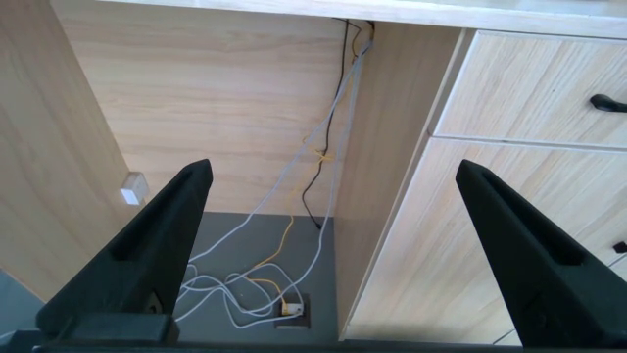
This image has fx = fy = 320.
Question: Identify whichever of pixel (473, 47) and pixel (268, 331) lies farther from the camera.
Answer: pixel (268, 331)

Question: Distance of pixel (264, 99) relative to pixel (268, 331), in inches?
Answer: approximately 27.4 in

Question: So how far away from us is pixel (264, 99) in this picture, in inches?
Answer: approximately 37.1 in

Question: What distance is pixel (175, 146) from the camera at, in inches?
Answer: approximately 42.4 in

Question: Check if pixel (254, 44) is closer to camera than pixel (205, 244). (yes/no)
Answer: yes

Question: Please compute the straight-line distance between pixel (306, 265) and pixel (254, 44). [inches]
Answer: approximately 28.4 in

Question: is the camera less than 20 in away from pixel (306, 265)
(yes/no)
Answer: no

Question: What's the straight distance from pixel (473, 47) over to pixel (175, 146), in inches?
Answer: approximately 37.5 in

